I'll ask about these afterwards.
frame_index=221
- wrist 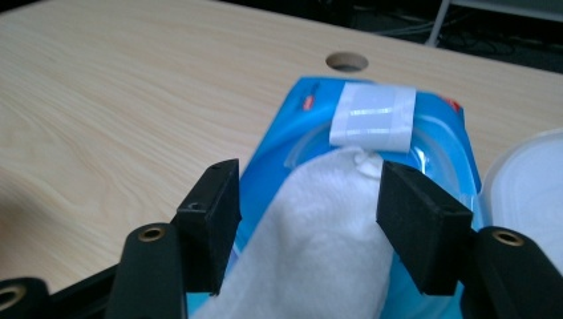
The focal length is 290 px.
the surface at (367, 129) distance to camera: 139 mm
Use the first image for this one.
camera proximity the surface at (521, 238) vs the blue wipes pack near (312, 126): the surface at (521, 238)
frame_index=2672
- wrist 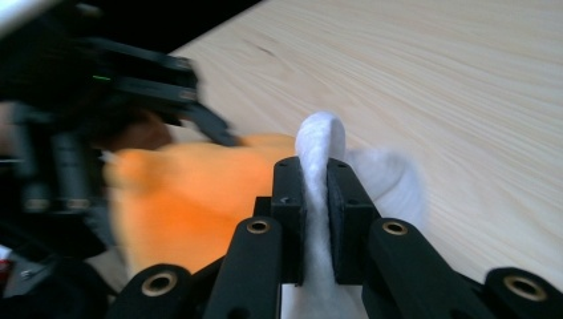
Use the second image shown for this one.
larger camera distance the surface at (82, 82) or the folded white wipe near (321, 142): the surface at (82, 82)
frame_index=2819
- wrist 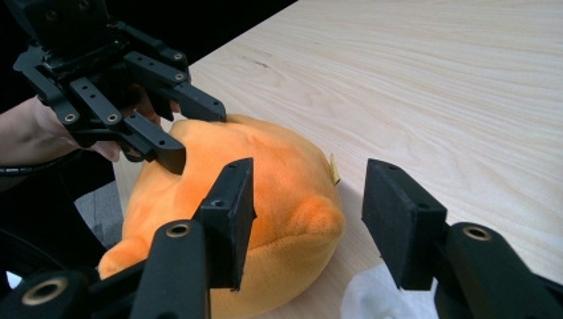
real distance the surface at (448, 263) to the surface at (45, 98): 207 mm
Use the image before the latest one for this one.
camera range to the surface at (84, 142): 170 mm
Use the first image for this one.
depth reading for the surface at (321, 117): 159 mm
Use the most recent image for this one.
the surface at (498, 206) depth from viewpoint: 178 mm
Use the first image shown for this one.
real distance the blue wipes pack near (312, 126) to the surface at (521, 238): 106 mm
